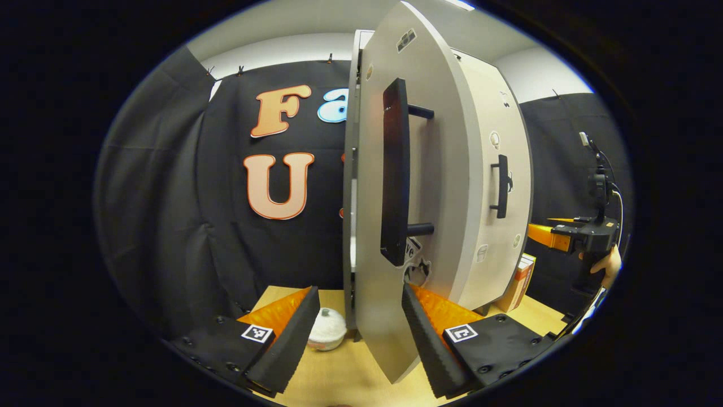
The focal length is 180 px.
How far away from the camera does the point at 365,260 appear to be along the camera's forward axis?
31.3 centimetres

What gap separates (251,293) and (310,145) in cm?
95.7

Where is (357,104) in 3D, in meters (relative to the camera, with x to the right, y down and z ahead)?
(-0.006, -0.253, 0.342)

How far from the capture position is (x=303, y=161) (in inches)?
27.07

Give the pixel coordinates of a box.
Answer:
(519, 277)

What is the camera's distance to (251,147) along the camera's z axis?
66.0 centimetres

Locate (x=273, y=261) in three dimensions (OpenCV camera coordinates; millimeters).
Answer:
(-431, 314, 783)

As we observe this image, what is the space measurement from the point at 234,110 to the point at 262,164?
404 millimetres

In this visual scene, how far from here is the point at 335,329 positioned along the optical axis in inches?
14.46

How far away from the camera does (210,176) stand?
1.988 ft

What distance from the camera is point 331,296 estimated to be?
0.736m

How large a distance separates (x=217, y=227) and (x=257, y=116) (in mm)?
620

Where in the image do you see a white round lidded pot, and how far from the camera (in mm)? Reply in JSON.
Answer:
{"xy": [327, 336], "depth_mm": 346}

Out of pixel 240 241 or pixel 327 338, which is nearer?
pixel 327 338

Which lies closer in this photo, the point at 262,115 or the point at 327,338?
the point at 327,338

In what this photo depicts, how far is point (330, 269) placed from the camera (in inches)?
32.09

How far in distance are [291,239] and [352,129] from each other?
2.050ft

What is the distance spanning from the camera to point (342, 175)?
719 mm
